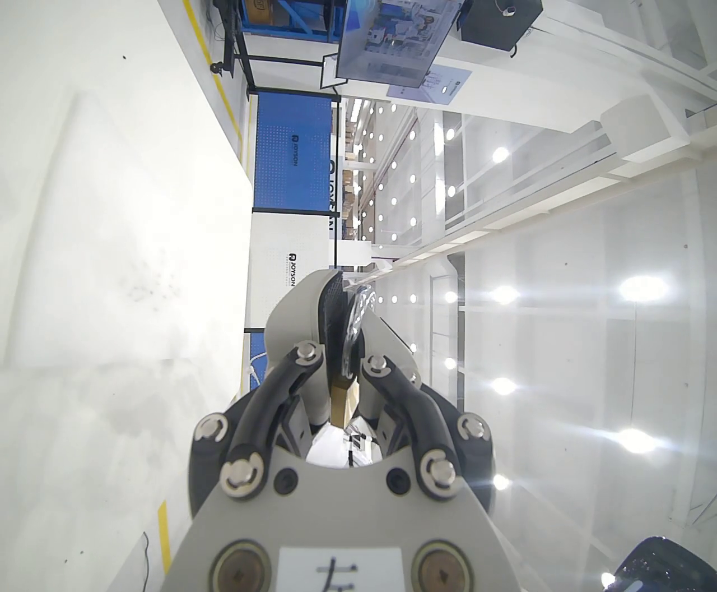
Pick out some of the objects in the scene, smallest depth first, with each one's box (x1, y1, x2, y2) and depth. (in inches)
flat screen monitor: [337, 0, 462, 88]; 80.3 in
blue metal rack: [240, 0, 345, 43]; 92.8 in
black box: [460, 0, 543, 51]; 94.4 in
white poster: [387, 64, 471, 105]; 119.4 in
white poster: [245, 212, 330, 329]; 131.9 in
blue partition panel: [254, 92, 332, 211]; 132.1 in

